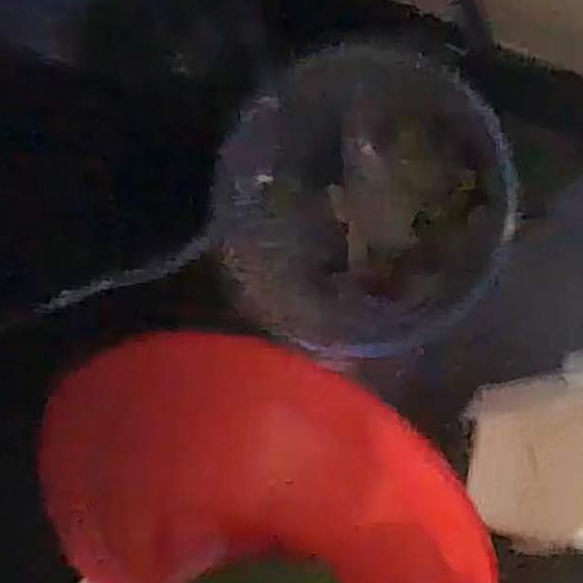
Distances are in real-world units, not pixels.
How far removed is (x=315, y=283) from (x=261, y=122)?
0.414 feet

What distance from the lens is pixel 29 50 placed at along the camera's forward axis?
0.455m

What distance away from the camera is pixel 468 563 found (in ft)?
1.069

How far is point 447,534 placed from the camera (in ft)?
1.056

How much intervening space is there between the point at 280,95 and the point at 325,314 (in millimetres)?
168

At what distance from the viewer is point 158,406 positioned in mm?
370

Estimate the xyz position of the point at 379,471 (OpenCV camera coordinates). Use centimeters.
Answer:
(3.9, 7.9, 31.7)

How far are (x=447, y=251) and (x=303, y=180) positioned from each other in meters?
0.137

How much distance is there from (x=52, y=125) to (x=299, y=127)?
192 mm

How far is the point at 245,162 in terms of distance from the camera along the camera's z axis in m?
0.574

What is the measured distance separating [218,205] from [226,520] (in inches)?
10.69

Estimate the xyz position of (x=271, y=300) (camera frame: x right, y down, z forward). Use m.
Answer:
(-0.012, 0.008, 0.576)

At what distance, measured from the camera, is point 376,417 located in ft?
1.026

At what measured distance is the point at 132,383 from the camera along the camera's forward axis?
37.4cm

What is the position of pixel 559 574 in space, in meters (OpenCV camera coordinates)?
(0.295, 0.313, 0.759)

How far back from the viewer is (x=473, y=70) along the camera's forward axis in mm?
590

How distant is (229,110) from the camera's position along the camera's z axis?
22.55 inches
